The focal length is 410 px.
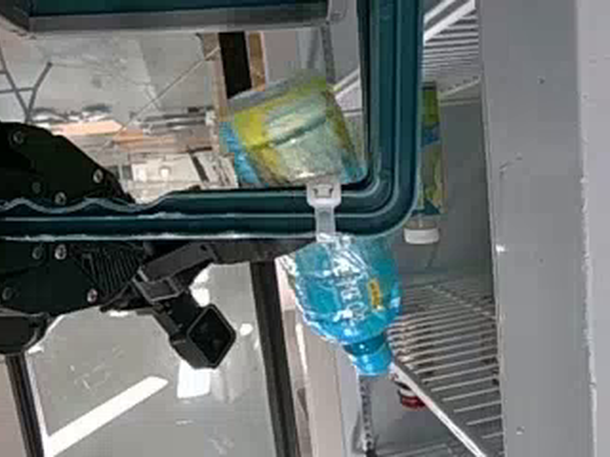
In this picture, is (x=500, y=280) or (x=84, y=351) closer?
(x=500, y=280)

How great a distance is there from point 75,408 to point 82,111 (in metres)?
0.517

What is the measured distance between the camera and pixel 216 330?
375mm

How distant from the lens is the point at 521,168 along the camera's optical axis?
14.5 centimetres

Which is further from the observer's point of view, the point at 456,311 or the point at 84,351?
the point at 84,351

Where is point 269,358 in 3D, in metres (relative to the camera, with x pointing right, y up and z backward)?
(-0.056, -0.203, -0.639)

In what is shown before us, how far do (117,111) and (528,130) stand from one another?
0.662 metres

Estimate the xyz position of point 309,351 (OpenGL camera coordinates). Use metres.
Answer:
(0.006, -0.192, -0.646)

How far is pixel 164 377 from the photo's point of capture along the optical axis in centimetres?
68.5

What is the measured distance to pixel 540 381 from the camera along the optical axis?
0.150 metres

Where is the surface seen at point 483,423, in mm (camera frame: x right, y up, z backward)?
(130, -144, -312)

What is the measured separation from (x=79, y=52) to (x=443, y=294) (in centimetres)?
69.1

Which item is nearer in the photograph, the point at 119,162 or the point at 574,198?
the point at 574,198

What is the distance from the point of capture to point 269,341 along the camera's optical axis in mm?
635

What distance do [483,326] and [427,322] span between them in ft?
0.216

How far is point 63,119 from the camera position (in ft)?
2.156

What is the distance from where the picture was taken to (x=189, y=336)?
0.356 metres

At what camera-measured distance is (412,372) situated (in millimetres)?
392

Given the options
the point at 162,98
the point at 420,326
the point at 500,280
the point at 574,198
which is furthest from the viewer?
the point at 162,98

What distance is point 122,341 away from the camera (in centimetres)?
67.9

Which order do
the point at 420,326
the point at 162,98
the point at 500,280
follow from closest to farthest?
the point at 500,280 → the point at 420,326 → the point at 162,98

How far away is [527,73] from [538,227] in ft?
0.165

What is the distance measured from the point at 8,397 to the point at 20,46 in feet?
2.054
